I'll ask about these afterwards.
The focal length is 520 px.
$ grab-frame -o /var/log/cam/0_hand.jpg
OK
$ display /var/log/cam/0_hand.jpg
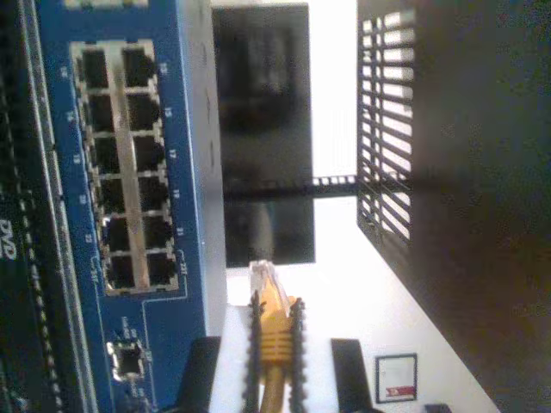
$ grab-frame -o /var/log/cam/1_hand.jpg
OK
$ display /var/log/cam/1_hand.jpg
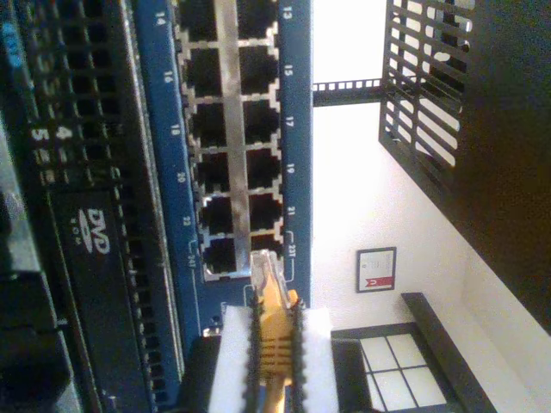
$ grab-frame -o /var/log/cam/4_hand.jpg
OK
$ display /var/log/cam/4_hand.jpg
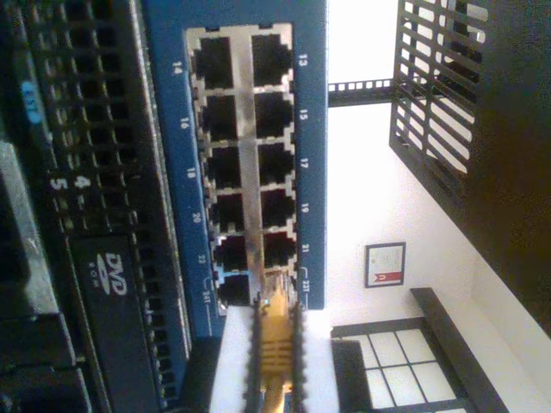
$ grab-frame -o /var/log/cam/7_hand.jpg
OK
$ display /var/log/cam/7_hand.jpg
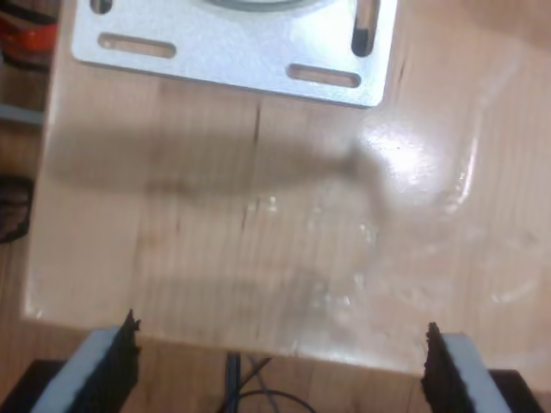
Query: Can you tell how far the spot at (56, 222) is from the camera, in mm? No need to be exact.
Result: 210 millimeters
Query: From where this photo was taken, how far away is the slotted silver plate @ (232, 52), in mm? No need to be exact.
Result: 204 millimeters
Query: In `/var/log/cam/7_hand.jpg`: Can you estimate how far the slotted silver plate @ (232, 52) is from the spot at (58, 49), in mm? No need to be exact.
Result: 67 millimeters
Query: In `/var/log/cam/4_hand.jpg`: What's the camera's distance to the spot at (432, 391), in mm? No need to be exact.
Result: 4652 millimeters
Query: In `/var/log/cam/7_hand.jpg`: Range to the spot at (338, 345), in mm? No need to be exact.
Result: 220 millimeters
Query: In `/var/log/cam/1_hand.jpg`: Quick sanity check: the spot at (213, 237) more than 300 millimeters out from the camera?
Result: nope
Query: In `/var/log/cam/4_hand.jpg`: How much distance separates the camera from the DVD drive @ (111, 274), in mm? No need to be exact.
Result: 141 millimeters
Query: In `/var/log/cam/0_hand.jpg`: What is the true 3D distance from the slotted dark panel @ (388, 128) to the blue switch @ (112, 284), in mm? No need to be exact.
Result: 354 millimeters
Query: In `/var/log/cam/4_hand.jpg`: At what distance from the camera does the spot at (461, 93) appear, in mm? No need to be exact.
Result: 423 millimeters
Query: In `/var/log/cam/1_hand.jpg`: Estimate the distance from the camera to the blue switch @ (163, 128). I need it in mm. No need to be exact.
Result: 141 millimeters
